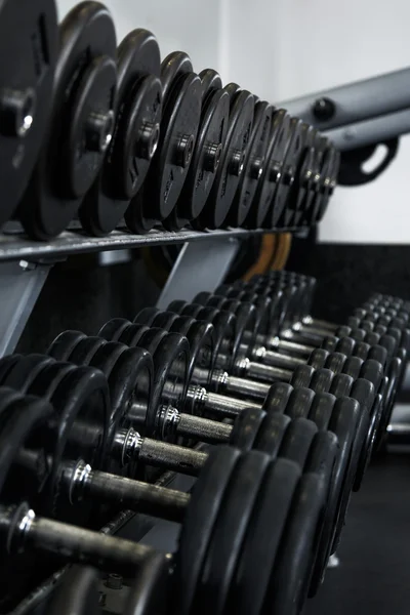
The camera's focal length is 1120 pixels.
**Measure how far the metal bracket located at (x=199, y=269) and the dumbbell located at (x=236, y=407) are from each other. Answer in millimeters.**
The distance is about 569 mm.

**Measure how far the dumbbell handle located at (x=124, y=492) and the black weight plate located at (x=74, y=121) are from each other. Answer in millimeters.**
The distance is about 345 mm.

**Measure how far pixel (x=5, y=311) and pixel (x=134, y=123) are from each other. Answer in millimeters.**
The distance is about 234 mm.

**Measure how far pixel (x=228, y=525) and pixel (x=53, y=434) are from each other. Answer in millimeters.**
The distance is about 187 mm.

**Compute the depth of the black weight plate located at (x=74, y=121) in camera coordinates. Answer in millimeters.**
Roughly 980 mm from the viewpoint.

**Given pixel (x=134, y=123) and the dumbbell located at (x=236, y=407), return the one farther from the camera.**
That would be the dumbbell located at (x=236, y=407).

